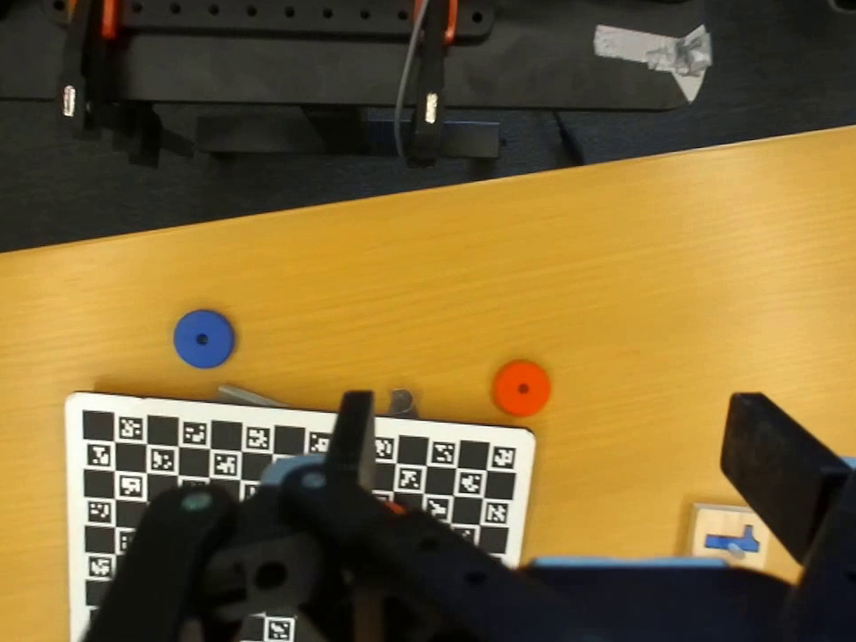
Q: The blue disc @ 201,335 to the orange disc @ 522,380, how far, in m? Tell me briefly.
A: Measured point to point, the blue disc @ 201,335 and the orange disc @ 522,380 are 0.21 m apart.
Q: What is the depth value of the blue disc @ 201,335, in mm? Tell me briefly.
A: The distance between the lens and the blue disc @ 201,335 is 424 mm.
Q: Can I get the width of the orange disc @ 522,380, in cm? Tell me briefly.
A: The orange disc @ 522,380 is roughly 4 cm across.
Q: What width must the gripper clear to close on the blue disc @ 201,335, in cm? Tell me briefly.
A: Edge to edge, the blue disc @ 201,335 spans 4 cm.
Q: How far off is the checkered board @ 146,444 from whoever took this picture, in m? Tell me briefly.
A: The checkered board @ 146,444 is at a depth of 0.42 m.
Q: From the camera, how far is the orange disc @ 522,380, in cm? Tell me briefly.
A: The distance from the camera to the orange disc @ 522,380 is 43 cm.
